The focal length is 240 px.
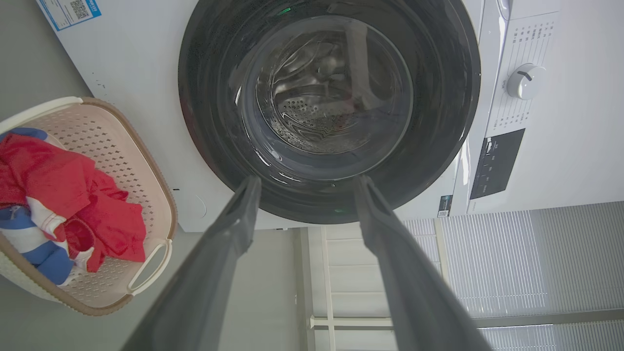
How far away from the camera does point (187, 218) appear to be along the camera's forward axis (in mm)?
654

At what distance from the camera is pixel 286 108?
1.635ft

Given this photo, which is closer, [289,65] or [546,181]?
[289,65]

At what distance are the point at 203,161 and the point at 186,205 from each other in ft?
0.557

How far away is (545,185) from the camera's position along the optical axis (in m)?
0.540

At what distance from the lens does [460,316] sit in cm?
4.8

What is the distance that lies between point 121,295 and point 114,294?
0.038 feet

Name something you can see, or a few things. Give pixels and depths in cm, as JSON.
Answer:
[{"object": "door", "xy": [204, 97], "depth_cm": 41.6}]

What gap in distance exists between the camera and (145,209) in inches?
19.47

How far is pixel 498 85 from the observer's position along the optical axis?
0.404 metres

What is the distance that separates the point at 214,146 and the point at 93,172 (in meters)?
0.201

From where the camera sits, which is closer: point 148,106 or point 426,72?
point 426,72

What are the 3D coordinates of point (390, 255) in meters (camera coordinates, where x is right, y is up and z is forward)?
(0.022, -0.023, 0.064)

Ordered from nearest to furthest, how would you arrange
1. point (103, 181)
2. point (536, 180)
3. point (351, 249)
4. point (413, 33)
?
point (413, 33) < point (103, 181) < point (536, 180) < point (351, 249)

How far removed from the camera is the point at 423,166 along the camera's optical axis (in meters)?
0.449

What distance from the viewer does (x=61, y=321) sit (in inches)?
15.46

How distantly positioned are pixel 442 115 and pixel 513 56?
15.2 centimetres

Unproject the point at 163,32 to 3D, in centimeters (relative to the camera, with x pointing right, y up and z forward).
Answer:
(-24.3, 22.8, 38.8)
